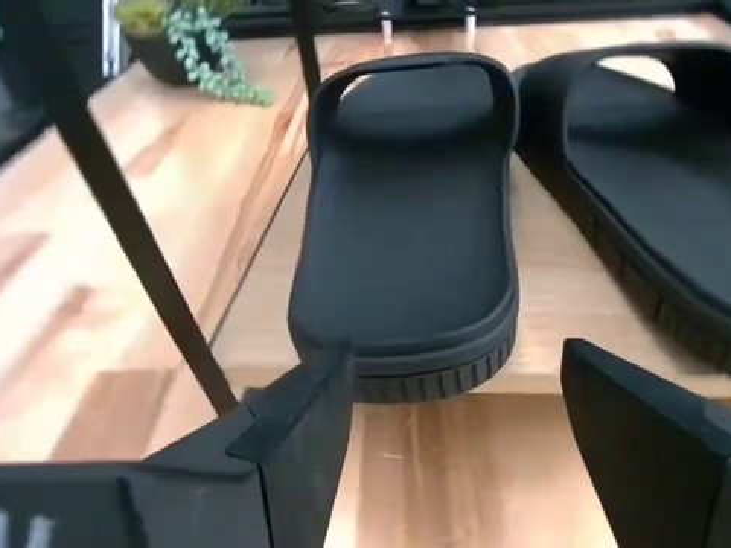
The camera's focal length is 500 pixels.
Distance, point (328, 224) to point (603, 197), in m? ~0.114 m.
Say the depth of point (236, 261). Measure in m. ~0.314 m.
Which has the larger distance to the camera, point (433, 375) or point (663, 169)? Point (663, 169).
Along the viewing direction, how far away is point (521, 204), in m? ~0.245 m.
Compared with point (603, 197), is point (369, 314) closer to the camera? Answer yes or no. Yes.
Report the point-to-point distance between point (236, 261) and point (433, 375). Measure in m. ~0.199 m.
